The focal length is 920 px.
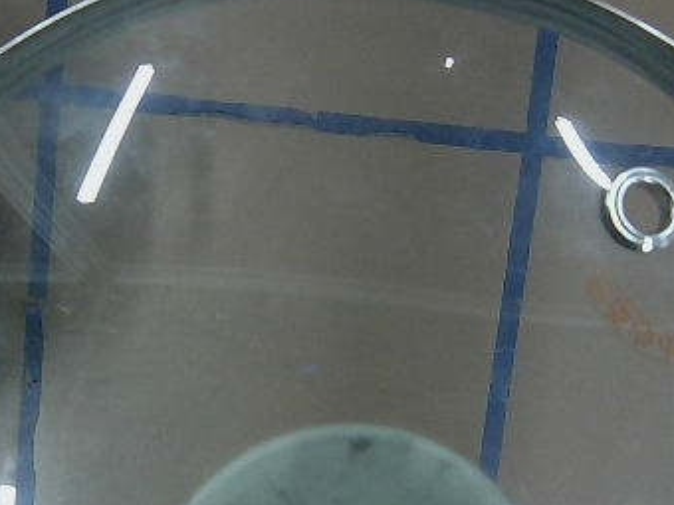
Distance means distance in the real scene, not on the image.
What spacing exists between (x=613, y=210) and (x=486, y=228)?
0.194ft

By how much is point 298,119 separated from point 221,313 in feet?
0.336

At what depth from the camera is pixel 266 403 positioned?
461 millimetres

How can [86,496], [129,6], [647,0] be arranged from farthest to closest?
[86,496] → [647,0] → [129,6]

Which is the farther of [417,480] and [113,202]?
[113,202]

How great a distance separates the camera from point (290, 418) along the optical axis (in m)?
0.462

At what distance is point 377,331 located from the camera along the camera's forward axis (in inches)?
18.00

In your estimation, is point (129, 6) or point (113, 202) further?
point (113, 202)

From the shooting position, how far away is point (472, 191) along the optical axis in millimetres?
447

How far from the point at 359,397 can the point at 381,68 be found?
161 mm

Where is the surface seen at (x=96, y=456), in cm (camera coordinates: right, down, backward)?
(-12.3, 10.5, -46.4)

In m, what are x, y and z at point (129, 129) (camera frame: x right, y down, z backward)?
(-0.100, -0.059, -0.440)

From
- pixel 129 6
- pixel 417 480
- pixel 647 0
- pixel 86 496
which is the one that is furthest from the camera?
pixel 86 496

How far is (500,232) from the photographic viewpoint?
45.0cm

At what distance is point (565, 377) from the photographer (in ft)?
1.503

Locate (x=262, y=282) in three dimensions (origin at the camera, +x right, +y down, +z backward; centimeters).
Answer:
(-3.7, 1.5, -45.2)

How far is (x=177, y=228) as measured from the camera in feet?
1.468

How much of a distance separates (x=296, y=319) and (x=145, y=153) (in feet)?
0.359

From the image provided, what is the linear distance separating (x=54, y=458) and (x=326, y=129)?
217 mm

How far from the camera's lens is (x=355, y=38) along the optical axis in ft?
1.441

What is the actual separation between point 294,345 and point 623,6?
223mm

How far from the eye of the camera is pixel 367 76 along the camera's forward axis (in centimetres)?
44.1

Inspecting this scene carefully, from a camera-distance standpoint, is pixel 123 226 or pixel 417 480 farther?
pixel 123 226
